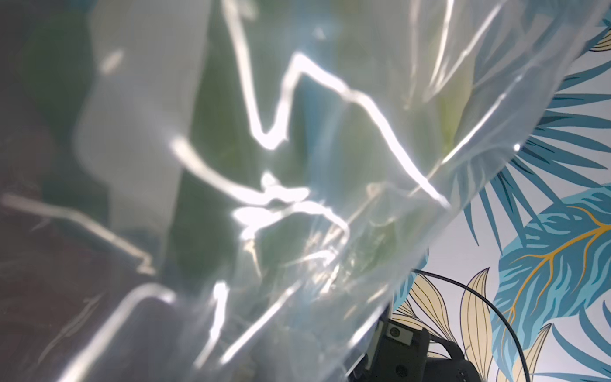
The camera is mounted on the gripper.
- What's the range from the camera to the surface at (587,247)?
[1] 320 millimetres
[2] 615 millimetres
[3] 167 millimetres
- 2
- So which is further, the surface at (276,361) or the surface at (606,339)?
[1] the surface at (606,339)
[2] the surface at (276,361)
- 1
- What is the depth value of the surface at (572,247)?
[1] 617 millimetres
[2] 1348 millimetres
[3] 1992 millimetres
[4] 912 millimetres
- 1
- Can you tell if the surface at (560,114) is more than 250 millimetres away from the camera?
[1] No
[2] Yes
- 2
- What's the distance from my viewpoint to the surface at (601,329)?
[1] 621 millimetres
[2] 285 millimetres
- 1
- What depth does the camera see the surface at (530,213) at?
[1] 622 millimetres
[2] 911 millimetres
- 1
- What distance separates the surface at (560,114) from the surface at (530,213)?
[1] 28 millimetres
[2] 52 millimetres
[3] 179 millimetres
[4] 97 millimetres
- 3
